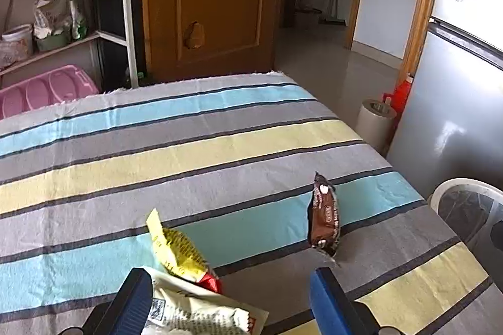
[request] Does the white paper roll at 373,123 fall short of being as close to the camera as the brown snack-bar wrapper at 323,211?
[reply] yes
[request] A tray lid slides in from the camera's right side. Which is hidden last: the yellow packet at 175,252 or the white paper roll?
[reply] the yellow packet
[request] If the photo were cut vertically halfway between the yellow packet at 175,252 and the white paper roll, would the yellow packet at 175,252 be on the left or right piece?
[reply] left
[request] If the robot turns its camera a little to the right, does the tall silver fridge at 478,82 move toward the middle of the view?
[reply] yes
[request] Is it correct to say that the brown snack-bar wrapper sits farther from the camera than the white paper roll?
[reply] no
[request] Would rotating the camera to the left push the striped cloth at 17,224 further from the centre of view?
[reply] no
